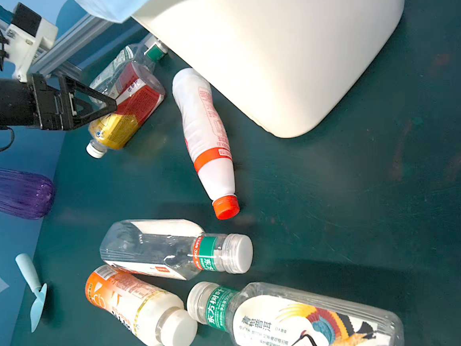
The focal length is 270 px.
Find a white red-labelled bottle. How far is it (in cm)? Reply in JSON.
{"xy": [206, 136], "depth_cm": 33.7}
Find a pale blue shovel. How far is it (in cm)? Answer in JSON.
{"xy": [23, 259], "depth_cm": 60.8}
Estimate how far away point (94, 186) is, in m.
0.564
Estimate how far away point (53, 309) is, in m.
0.542
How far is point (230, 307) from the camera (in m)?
0.253
